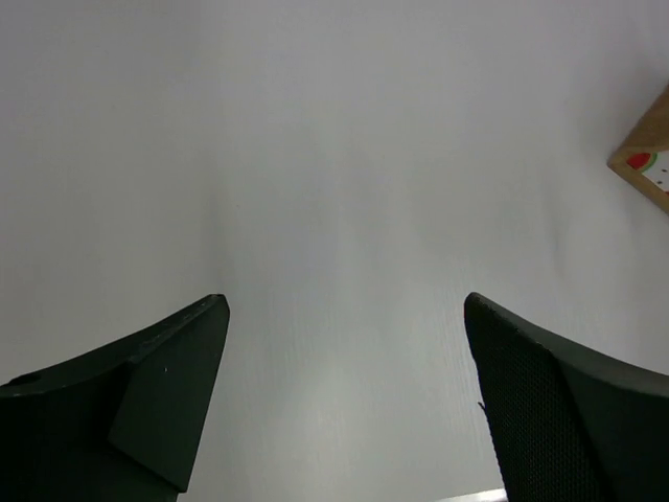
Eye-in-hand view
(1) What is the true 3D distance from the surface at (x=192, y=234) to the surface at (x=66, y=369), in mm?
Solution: 320 mm
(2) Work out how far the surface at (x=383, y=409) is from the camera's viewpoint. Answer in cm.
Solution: It's roughly 38.5 cm from the lens.
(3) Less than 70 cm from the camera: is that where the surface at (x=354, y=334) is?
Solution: Yes
